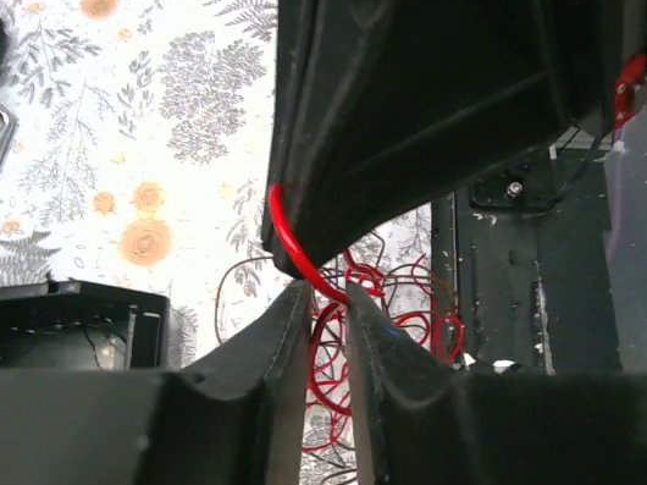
<question>What is the distance between the camera and the spot at (433,153)?
(a) 236 millimeters
(b) 117 millimeters</question>
<answer>b</answer>
<question>Check whether the distance from the camera to the spot at (569,326) exceeds 190 millimeters.
(a) No
(b) Yes</question>
<answer>b</answer>
<question>Which is more close to camera, the spot at (128,348) or the spot at (458,23)?
(a) the spot at (128,348)
(b) the spot at (458,23)</question>
<answer>b</answer>
<question>What distance is the spot at (205,252) from the camera at?
(a) 612 millimeters
(b) 394 millimeters
(c) 163 millimeters
(d) 254 millimeters</question>
<answer>b</answer>
<question>I want to know how far the spot at (343,172) is from the camera.
(a) 51 millimeters
(b) 162 millimeters
(c) 75 millimeters
(d) 110 millimeters</question>
<answer>d</answer>
<question>Any idea how far the spot at (205,252) is from the spot at (203,66)?
(a) 191 millimeters
(b) 131 millimeters</question>
<answer>a</answer>
<question>Checking: how far is the spot at (203,66) from my camera right now?
(a) 461 millimeters
(b) 237 millimeters
(c) 121 millimeters</question>
<answer>a</answer>
